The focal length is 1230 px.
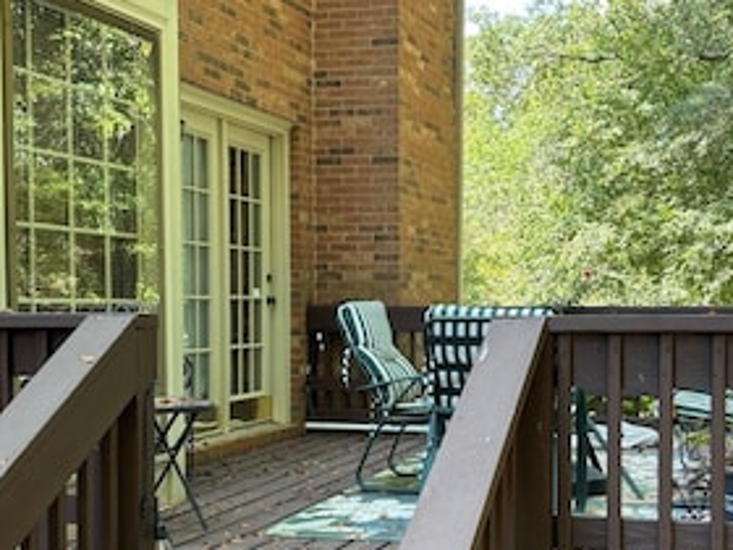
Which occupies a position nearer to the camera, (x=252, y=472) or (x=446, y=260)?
(x=252, y=472)

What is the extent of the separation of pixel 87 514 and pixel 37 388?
15.5 inches

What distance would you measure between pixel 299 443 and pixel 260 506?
8.75 ft

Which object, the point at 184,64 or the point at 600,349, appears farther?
the point at 184,64

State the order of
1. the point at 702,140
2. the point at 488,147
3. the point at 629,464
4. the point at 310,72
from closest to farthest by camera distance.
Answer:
the point at 629,464, the point at 310,72, the point at 702,140, the point at 488,147

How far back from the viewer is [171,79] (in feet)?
18.7

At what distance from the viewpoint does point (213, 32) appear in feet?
25.4

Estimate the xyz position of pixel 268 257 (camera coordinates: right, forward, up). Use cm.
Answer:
(-70, 894, 11)

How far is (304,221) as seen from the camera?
937 centimetres

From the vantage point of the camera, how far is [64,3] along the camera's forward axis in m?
4.98

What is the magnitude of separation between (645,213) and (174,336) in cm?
1104

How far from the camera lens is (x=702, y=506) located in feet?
15.1

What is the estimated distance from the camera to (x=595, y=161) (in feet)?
53.8

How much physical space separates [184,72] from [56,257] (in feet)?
8.55

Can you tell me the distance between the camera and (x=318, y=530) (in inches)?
206

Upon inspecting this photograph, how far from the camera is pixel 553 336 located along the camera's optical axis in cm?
311

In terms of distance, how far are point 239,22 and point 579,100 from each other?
10175 mm

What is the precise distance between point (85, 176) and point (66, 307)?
1.80ft

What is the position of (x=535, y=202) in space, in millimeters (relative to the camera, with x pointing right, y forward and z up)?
(2693, 19650, 1135)

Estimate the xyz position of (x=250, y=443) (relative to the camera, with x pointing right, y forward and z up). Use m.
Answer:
(-0.78, 8.30, -1.14)

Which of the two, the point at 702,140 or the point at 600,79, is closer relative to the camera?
the point at 702,140

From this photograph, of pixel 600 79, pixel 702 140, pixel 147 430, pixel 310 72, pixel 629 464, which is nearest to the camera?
pixel 147 430

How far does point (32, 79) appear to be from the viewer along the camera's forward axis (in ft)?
15.7
